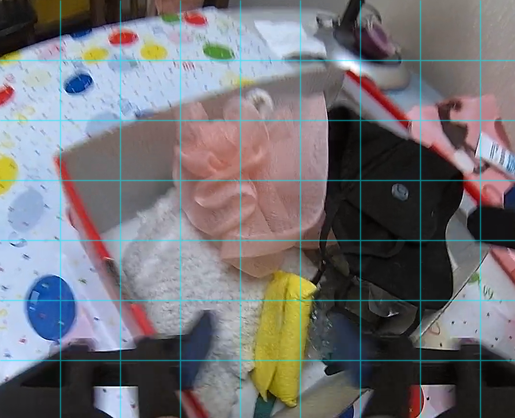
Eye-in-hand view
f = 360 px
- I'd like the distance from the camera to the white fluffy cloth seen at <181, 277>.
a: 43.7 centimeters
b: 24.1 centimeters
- b: 24.1 centimeters
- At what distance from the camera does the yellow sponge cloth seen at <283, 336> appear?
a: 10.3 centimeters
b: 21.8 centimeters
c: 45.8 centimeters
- b: 21.8 centimeters
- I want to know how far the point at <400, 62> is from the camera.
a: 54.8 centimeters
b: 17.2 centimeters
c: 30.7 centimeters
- a: 54.8 centimeters
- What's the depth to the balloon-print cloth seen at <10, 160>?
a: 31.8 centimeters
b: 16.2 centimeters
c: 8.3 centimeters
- a: 31.8 centimeters
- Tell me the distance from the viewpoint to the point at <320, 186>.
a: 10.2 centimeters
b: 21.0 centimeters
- b: 21.0 centimeters
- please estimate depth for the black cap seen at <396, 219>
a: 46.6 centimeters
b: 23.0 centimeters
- b: 23.0 centimeters
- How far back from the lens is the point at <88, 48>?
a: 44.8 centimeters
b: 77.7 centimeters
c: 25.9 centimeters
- a: 44.8 centimeters
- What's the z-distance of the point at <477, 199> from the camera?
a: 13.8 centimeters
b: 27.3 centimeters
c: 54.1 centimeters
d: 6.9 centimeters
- b: 27.3 centimeters
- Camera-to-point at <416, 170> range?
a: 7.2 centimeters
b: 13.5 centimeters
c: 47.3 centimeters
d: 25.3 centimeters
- d: 25.3 centimeters
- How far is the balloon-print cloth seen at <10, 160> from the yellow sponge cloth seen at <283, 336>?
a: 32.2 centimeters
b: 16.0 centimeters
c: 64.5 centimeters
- a: 32.2 centimeters
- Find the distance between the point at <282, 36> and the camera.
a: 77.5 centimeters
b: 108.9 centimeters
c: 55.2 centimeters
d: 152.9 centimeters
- c: 55.2 centimeters
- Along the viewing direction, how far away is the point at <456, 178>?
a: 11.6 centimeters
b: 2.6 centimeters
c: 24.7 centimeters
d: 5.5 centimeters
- c: 24.7 centimeters
